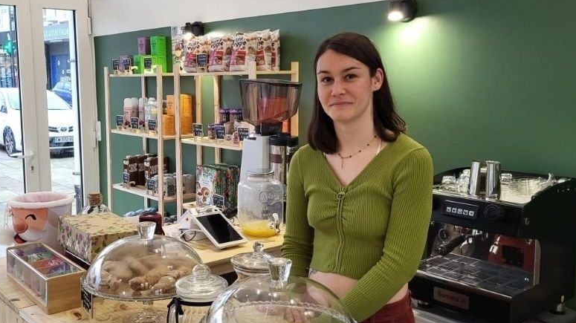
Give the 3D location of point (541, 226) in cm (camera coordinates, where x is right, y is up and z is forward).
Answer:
(85, -22, 194)

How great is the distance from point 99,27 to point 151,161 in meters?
1.44

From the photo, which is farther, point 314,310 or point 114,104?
point 114,104

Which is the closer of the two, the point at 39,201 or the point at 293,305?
the point at 293,305

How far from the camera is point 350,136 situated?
170 cm

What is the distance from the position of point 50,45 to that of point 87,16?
0.41 meters

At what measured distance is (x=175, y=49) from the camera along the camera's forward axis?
3.96 m

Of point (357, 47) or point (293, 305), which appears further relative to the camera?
point (357, 47)

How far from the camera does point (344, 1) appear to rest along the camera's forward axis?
2974 mm

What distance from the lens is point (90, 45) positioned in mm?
4945

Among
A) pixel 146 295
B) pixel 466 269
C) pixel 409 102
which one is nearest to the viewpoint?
pixel 146 295

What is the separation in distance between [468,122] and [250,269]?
140 cm

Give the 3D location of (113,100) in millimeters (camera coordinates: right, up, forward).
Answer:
(-1509, 527, 4912)

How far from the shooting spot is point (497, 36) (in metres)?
2.37

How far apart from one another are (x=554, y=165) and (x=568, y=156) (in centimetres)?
7

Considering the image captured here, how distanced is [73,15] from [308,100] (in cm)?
270

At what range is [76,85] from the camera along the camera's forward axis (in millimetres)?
4930

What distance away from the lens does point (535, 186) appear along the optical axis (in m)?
2.10

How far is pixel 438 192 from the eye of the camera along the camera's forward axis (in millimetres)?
2095

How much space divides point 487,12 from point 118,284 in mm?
1800

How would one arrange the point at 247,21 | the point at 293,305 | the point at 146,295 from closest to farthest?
the point at 293,305, the point at 146,295, the point at 247,21

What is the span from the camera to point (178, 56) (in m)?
3.93

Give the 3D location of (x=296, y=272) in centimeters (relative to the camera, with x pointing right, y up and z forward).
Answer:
(3, -36, 183)
